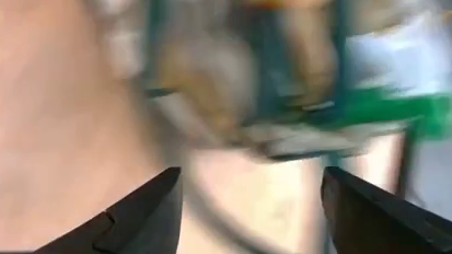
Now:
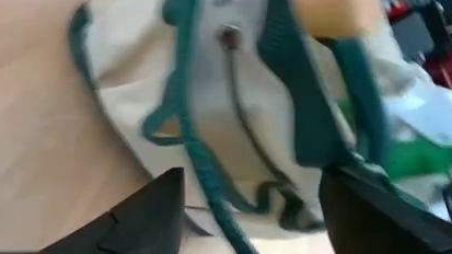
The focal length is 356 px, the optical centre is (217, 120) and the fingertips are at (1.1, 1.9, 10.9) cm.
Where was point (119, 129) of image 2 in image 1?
[127, 75]
